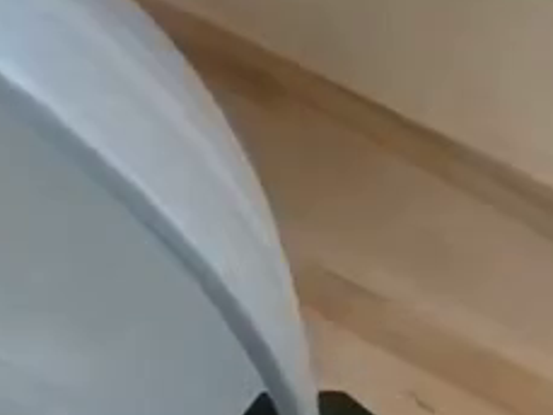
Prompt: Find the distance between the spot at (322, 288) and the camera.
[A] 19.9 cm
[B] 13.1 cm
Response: [A]

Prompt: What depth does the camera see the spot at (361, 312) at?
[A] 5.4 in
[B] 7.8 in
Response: [B]

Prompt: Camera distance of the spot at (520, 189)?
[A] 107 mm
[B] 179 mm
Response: [B]

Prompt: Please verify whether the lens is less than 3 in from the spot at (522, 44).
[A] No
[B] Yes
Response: [A]

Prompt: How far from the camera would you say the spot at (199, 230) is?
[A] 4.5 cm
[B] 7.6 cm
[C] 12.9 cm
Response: [B]

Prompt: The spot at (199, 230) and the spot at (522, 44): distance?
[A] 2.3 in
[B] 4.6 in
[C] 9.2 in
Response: [B]

